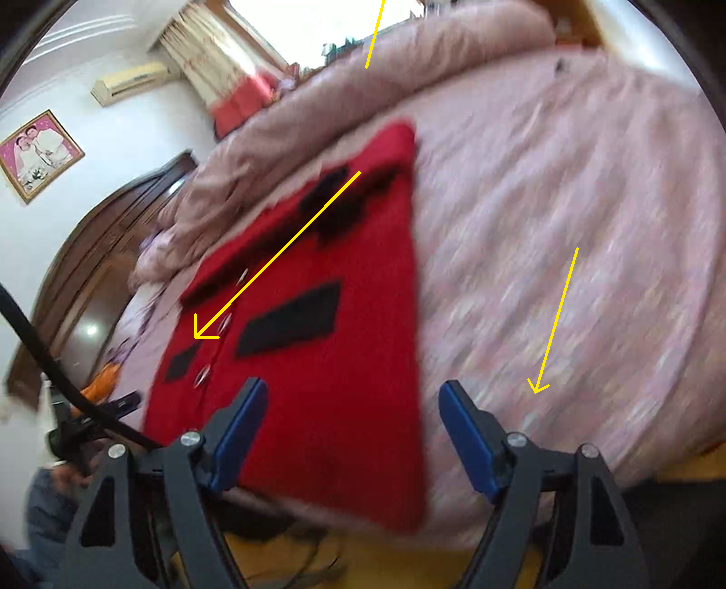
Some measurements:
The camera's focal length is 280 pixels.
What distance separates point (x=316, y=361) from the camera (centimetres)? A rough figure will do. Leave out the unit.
17
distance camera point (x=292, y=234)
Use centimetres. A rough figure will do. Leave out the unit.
31
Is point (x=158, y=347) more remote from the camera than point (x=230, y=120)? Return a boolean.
false
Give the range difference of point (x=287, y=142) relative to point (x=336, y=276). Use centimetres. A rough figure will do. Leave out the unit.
33
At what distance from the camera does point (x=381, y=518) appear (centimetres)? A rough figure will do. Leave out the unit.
10
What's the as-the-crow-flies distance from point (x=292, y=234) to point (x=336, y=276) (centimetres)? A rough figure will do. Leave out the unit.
12
